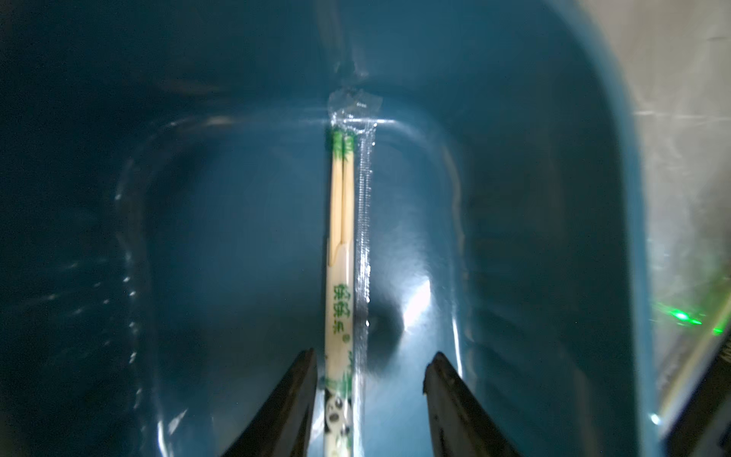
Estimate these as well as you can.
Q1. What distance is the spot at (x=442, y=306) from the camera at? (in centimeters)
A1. Depth: 11.9 centimeters.

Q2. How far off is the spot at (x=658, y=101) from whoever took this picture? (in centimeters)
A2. Looks like 13.7 centimeters.

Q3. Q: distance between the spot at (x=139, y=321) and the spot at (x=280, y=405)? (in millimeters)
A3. I'd say 72 millimeters.

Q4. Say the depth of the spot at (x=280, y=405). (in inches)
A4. The camera is 2.7 inches from the spot at (x=280, y=405).

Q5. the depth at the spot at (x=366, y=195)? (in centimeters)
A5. Estimated at 11.1 centimeters.

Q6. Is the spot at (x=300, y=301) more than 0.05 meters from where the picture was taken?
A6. yes

